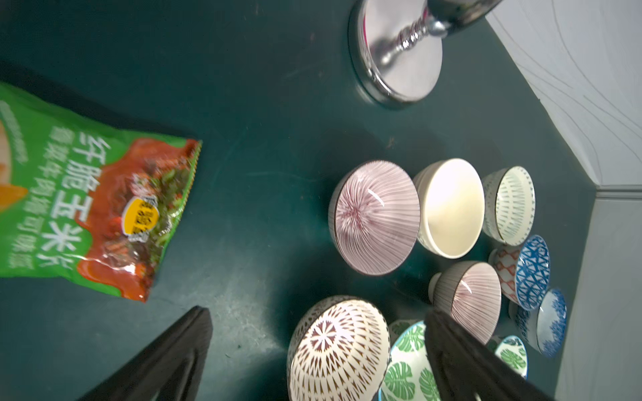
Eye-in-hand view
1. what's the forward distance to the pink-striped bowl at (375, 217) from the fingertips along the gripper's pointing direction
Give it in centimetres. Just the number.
17.5
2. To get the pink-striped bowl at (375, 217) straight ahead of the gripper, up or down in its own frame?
down
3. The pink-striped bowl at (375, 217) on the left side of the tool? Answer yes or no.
no
